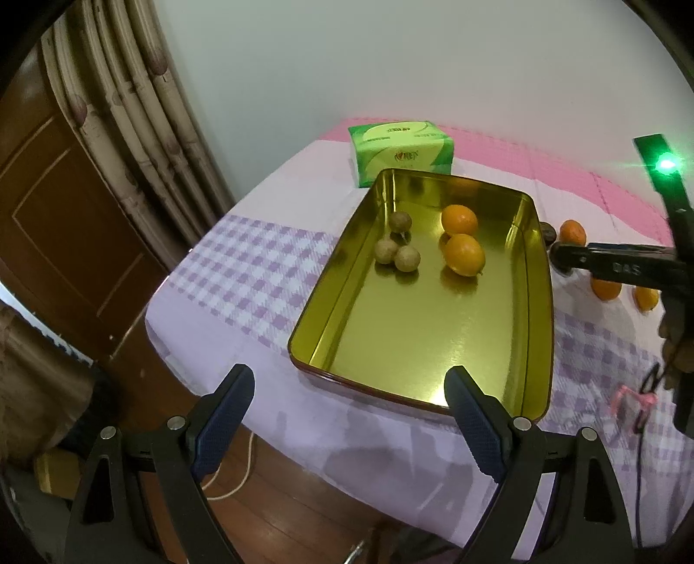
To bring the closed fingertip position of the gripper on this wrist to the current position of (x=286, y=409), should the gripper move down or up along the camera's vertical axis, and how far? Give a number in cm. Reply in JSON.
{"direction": "down", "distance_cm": 5.5}

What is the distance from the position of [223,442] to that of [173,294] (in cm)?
27.6

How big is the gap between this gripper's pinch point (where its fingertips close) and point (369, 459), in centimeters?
8.7

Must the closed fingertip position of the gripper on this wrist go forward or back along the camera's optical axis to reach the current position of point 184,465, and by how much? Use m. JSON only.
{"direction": "back", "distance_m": 0.082}

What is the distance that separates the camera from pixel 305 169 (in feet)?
1.310

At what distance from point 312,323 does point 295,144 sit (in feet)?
2.240

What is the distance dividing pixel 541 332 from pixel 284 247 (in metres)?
0.267

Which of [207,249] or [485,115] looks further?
[485,115]

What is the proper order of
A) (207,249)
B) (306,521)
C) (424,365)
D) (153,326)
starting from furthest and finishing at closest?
(306,521) → (207,249) → (153,326) → (424,365)

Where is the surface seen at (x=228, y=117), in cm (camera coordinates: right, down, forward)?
(-40.2, -59.0, 68.8)

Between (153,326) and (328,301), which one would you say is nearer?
(328,301)

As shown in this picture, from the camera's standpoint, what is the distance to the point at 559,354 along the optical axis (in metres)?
0.174

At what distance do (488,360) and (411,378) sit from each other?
0.213 ft

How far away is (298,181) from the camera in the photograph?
37.6 centimetres

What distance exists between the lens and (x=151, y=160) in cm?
67.1

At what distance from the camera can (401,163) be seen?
312 millimetres

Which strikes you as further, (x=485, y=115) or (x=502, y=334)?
(x=485, y=115)

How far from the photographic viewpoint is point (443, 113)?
0.432m

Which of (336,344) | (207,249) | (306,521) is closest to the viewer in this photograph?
(336,344)

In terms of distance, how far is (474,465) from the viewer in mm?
143

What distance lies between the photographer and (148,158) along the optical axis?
2.137 ft

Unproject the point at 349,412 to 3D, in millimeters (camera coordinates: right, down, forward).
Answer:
(1, 87, 182)

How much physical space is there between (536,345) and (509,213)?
160 mm

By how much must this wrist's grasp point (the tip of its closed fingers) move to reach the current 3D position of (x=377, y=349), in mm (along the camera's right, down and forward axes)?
(24, 10, 78)

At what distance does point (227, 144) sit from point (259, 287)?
84.0 centimetres

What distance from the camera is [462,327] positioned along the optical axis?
208mm

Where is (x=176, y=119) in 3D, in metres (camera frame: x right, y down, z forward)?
(-0.636, -0.646, 0.676)
